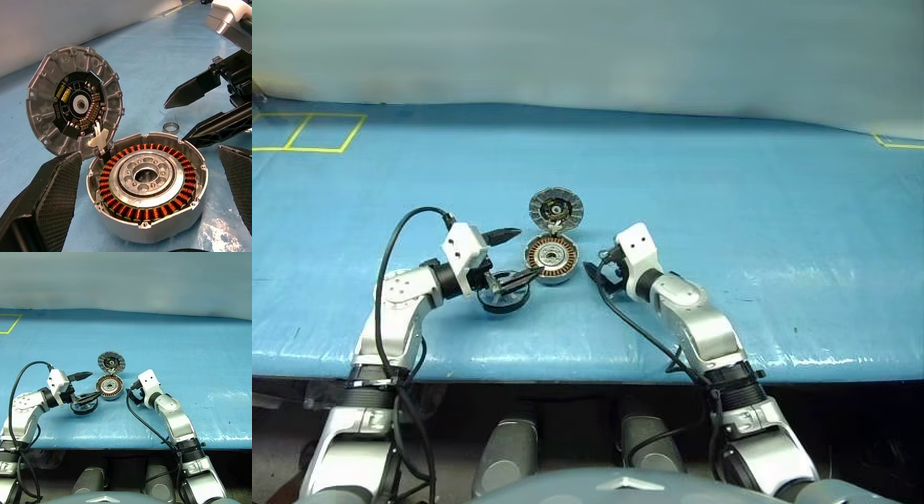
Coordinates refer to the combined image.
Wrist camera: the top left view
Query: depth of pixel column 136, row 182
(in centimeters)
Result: 15.9
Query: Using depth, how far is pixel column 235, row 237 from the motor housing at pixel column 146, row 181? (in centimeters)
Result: 7.5
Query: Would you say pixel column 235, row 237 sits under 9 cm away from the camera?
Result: Nope.
